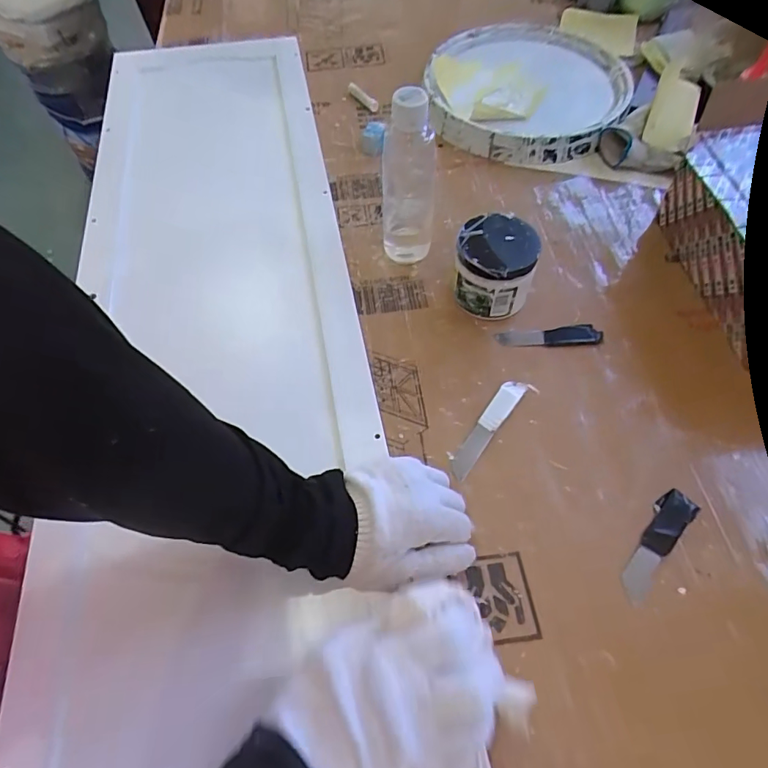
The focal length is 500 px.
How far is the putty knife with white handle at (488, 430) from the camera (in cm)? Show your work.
Endpoints: (520, 382), (453, 476)
True size ≈ 10.7 cm
Size in the image = √((520 − 453)² + (476 − 382)²) = 115 px
Depth = focal length × true size ÷ size in the image = 500 × 10.7 ÷ 115 = 46.5 cm
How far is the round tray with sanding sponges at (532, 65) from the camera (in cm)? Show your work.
Endpoints: (424, 88), (633, 88)
True size ≈ 29.2 cm
Size in the image = 633 − 424 = 209 px
Depth = focal length × true size ÷ size in the image = 500 × 29.2 ÷ 209 = 69.9 cm
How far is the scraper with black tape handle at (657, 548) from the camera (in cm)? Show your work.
Endpoints: (685, 494), (625, 590)
True size ≈ 9.0 cm
Size in the image = √((685 − 625)² + (590 − 494)²) = 113 px
Depth = focal length × true size ÷ size in the image = 500 × 9.0 ÷ 113 = 39.8 cm
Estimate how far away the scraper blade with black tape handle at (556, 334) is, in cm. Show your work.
Endpoints: (495, 338), (603, 334)
True size ≈ 11.1 cm
Size in the image = √((603 − 495)² + (338 − 334)²) = 108 px
Depth = focal length × true size ÷ size in the image = 500 × 11.1 ÷ 108 = 51.4 cm
